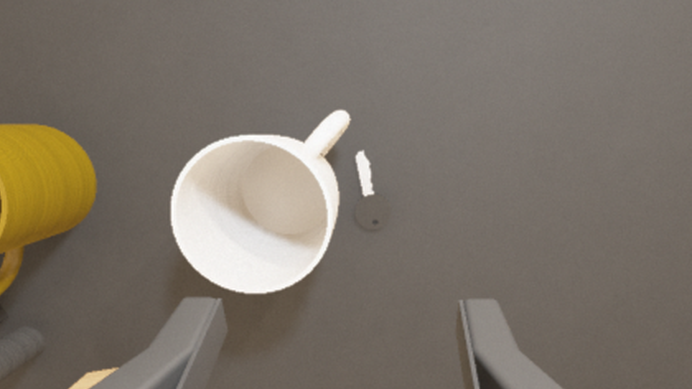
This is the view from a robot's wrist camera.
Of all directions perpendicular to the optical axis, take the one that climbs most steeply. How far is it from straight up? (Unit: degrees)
81°

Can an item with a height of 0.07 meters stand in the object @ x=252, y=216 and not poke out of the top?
yep

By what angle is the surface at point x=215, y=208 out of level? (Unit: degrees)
87°

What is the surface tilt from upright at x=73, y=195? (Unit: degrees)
0°

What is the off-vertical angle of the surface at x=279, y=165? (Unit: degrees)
90°

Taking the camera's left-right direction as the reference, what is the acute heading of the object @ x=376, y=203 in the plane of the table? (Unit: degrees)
87°

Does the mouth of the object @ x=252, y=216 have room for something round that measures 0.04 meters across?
yep

